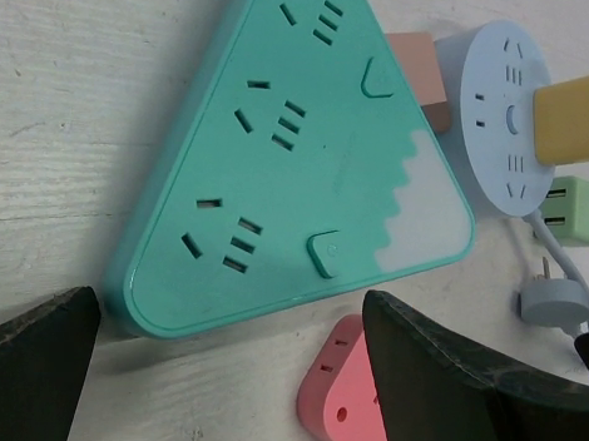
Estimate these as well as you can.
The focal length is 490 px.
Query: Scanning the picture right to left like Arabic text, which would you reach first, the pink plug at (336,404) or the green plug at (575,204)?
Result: the green plug
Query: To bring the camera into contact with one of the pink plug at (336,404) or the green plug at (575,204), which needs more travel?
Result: the green plug
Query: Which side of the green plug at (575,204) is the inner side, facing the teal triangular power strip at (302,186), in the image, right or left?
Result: left
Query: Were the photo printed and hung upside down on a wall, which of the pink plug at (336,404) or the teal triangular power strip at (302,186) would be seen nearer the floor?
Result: the teal triangular power strip
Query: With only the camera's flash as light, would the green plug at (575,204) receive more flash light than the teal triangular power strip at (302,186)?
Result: no
